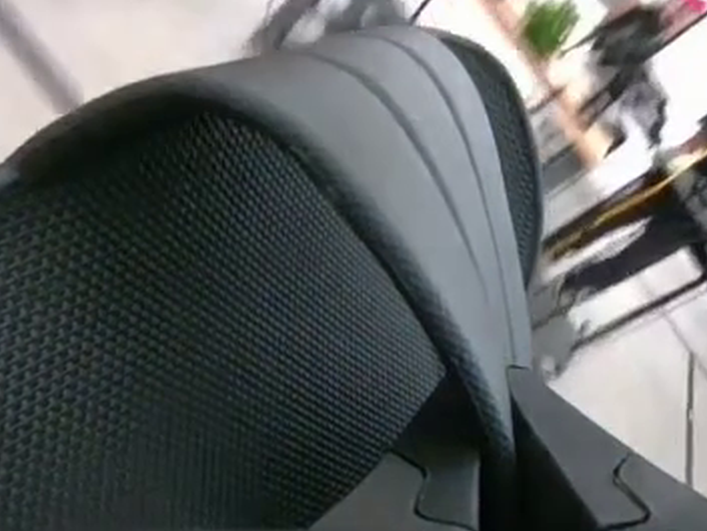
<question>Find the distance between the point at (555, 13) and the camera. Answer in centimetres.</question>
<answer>219.7</answer>
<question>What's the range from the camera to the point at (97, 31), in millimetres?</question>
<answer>2084</answer>
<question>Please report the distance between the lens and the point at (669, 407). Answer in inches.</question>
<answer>142.5</answer>
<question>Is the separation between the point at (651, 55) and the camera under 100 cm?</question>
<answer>Nope.</answer>
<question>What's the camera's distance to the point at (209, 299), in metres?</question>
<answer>0.116</answer>
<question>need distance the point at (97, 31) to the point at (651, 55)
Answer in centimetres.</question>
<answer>196.2</answer>
